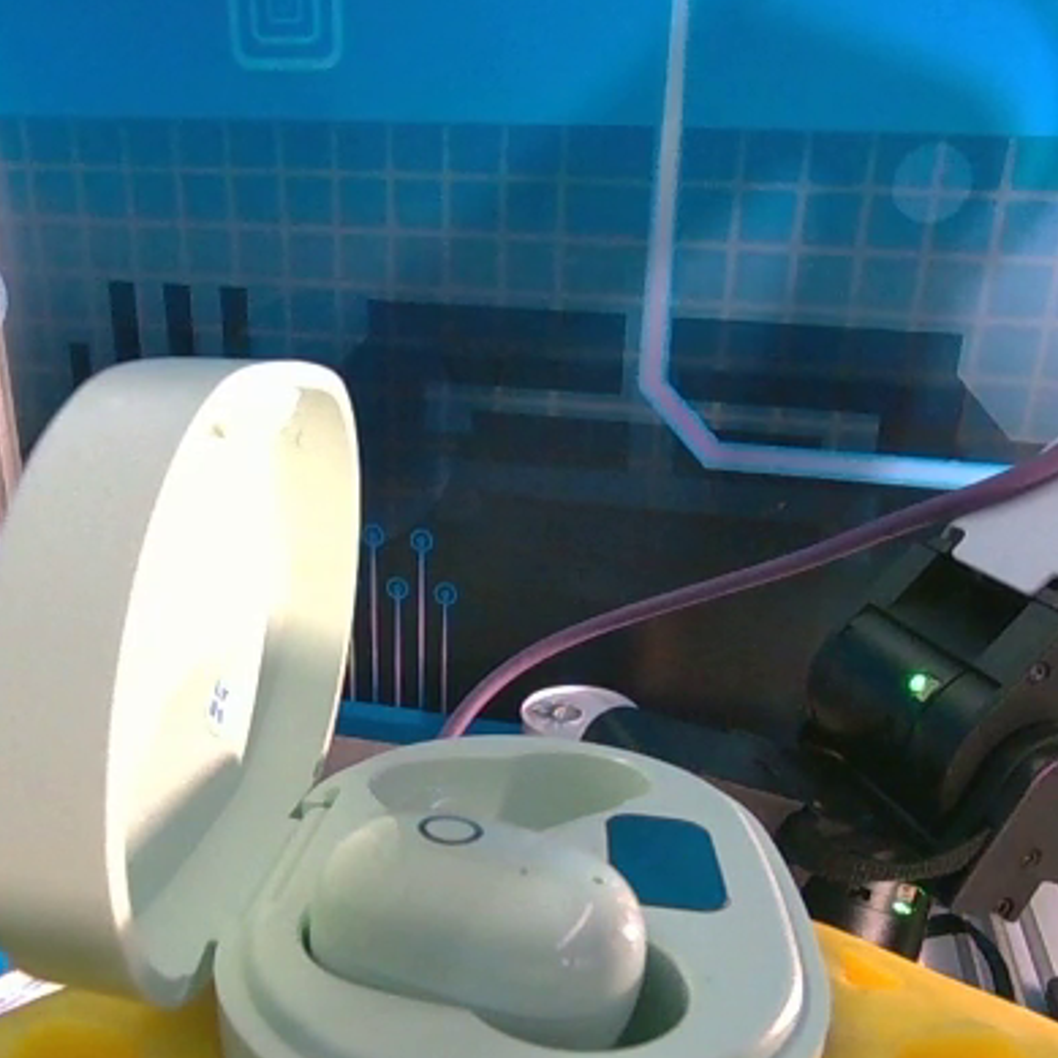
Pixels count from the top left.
Width of the earbud please. Use inches.
0.5in

What is the longest dimension of the earbud?
(A) 1.7in (B) 0.9in
(B) 0.9in

Give me the depth of the charging case.
(A) 1.8in (B) 3.3in
(B) 3.3in

